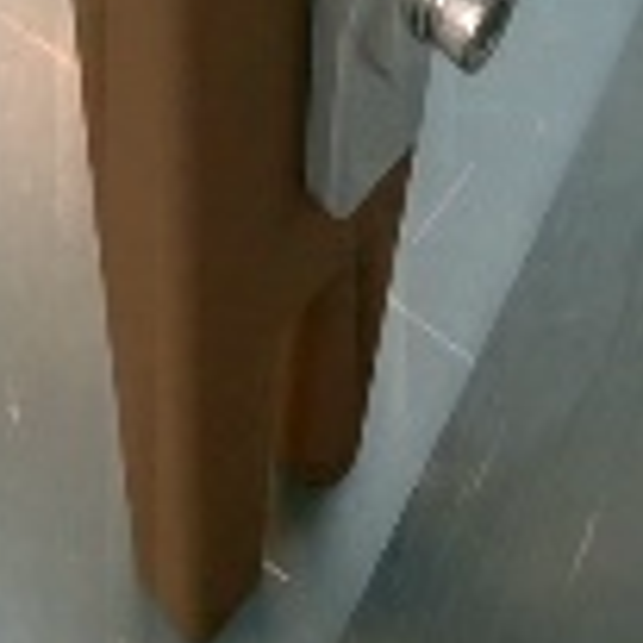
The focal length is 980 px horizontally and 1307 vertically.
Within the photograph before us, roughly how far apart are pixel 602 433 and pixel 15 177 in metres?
0.160

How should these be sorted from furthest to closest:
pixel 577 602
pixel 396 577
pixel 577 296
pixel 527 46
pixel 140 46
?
pixel 527 46, pixel 577 296, pixel 396 577, pixel 577 602, pixel 140 46

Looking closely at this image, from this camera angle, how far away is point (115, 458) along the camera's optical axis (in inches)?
9.19

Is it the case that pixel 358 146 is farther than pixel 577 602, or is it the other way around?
pixel 577 602

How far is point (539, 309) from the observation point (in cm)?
24.3

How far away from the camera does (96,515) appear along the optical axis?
0.746 feet

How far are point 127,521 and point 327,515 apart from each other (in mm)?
47

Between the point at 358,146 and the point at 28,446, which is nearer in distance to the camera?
the point at 358,146

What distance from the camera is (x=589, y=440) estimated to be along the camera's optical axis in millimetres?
206

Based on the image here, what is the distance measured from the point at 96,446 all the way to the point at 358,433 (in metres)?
0.063

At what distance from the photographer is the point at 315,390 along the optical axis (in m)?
0.203

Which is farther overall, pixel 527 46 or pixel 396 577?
pixel 527 46

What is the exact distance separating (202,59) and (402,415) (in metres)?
0.148

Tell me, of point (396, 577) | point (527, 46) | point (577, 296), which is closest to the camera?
point (396, 577)

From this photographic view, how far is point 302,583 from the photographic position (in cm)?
22.8

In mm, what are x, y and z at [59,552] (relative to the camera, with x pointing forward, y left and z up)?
(222, 61, -40)

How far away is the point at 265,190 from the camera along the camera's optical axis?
0.133 meters

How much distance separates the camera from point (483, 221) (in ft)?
0.908

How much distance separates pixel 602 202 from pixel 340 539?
3.72 inches

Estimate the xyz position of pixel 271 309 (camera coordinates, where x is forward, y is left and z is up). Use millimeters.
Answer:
(152, 8, 2)

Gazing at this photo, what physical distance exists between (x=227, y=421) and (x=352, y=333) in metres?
0.039

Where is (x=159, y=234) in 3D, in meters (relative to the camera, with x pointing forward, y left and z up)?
(0.128, 0.022, 0.009)

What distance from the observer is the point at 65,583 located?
22.0 cm
